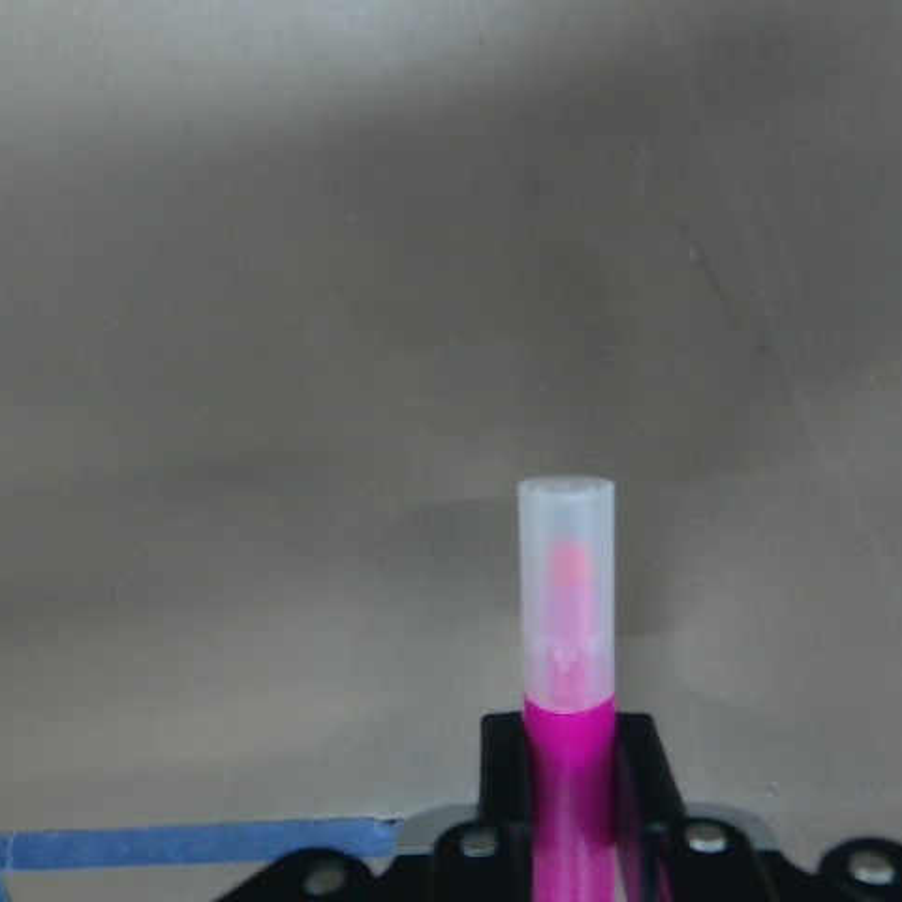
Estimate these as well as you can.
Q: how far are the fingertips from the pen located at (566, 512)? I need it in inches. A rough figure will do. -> 2
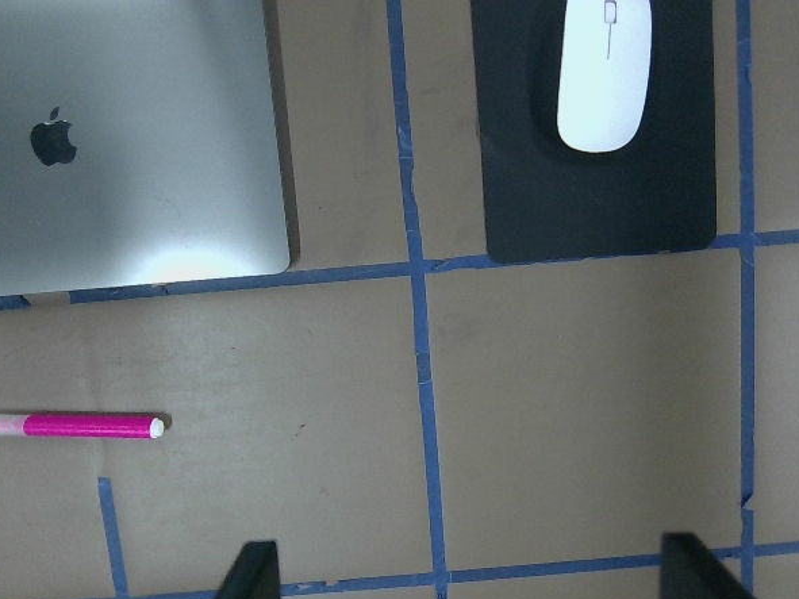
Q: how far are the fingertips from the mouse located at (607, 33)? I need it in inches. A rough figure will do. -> 15
